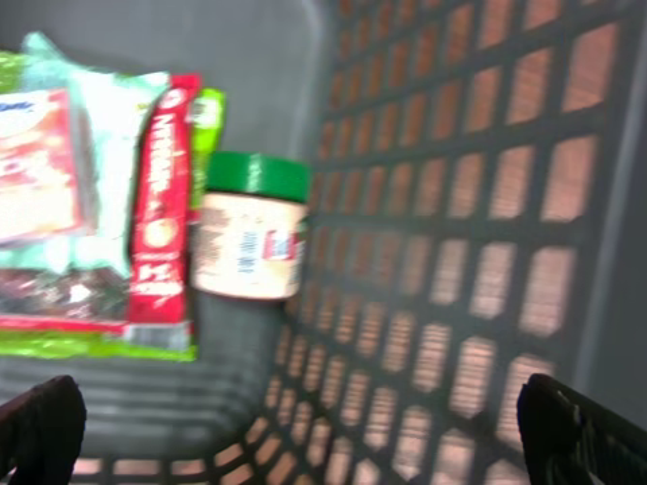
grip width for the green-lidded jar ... 6.2 centimetres
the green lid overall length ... 6.1 centimetres
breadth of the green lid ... 2.3 centimetres
